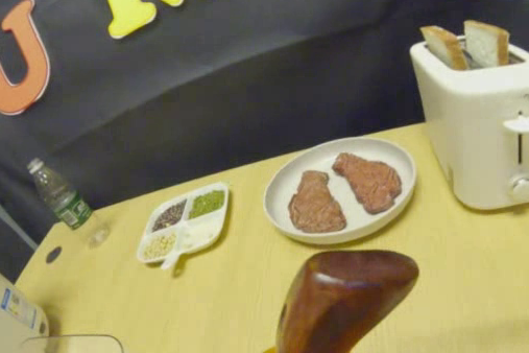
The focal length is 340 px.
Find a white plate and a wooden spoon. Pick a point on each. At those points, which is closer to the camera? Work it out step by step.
White plate: pixel (373, 149), depth ≈ 44.7 cm
Wooden spoon: pixel (354, 282), depth ≈ 7.8 cm
Comparison: 7.8 < 44.7
Closer: wooden spoon
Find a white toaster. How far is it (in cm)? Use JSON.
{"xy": [488, 104], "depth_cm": 23.0}
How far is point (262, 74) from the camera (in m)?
0.560
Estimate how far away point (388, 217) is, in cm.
34.7
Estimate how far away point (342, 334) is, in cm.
8.6
